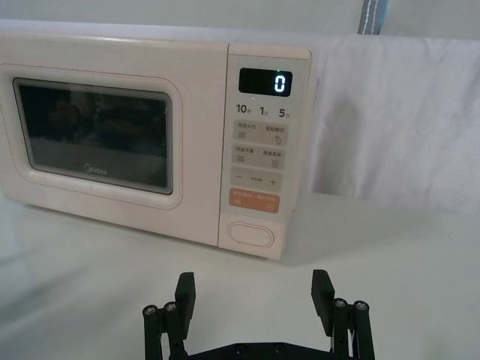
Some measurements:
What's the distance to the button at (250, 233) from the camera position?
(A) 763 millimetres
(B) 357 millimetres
B
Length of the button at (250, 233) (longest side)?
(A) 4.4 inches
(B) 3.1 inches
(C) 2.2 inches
C
